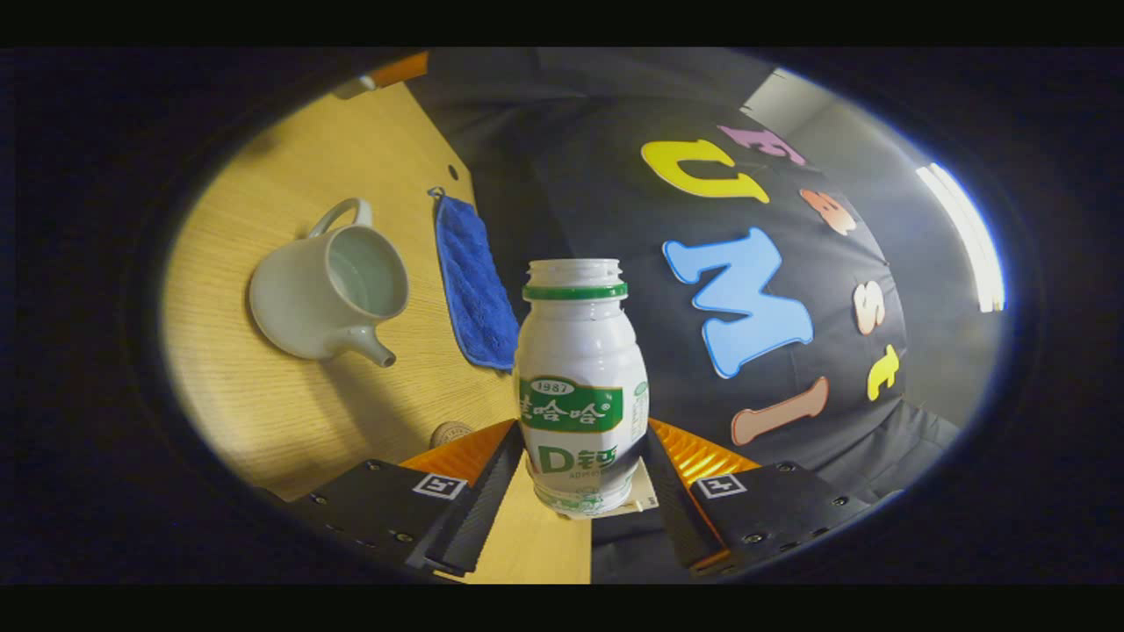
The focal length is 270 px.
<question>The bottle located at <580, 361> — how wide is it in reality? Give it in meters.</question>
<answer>0.055 meters</answer>
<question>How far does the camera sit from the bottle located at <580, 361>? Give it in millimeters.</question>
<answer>96 millimeters</answer>
